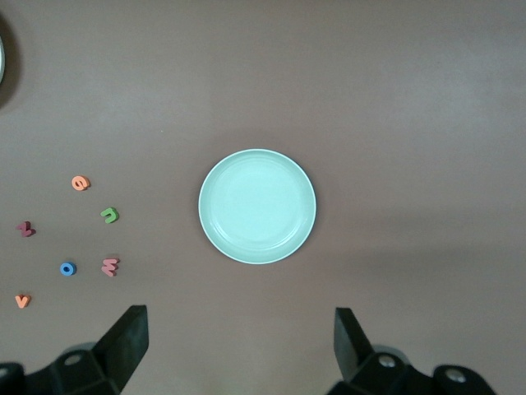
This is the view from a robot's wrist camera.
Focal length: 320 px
Relative to the claw's center line in the wrist camera, how far up or down is the green plate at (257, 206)? I need it in meters. Answer in a sentence.
Seen from the wrist camera, the green plate sits off the gripper axis vertically, at 0.001 m up.
